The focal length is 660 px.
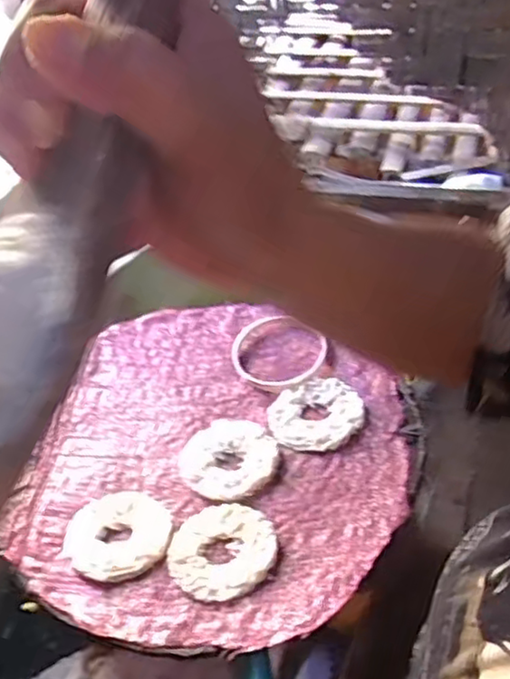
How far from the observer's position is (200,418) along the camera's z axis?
0.60m

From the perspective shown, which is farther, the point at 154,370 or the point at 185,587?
the point at 154,370

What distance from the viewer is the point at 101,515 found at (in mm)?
541

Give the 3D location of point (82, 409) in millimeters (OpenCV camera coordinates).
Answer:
(-163, 68, 630)

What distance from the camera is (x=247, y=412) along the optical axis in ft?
1.97

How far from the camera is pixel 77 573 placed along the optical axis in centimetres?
50.3

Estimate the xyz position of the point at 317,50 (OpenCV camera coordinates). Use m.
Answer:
(0.112, -0.509, 1.202)

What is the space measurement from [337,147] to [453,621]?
858mm

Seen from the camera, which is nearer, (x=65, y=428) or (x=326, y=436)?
(x=326, y=436)

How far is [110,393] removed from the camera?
0.64 metres

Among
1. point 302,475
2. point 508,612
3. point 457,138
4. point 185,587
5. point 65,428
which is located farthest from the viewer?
point 457,138

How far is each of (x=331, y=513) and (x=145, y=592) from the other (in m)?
0.15

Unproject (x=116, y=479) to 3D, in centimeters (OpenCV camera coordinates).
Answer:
(-12.0, 12.2, 57.0)

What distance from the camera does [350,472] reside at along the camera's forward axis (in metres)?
0.53

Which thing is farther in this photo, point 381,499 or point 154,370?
point 154,370

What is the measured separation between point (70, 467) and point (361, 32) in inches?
27.33

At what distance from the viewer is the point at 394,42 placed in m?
0.90

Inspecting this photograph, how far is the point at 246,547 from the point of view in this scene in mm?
495

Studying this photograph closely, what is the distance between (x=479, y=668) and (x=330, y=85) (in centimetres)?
107.6

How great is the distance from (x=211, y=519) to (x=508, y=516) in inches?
9.82

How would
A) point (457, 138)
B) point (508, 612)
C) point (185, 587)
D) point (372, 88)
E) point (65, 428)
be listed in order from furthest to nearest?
point (372, 88), point (457, 138), point (65, 428), point (185, 587), point (508, 612)

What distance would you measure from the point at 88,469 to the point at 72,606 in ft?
0.42

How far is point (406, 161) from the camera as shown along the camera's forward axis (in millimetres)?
1023
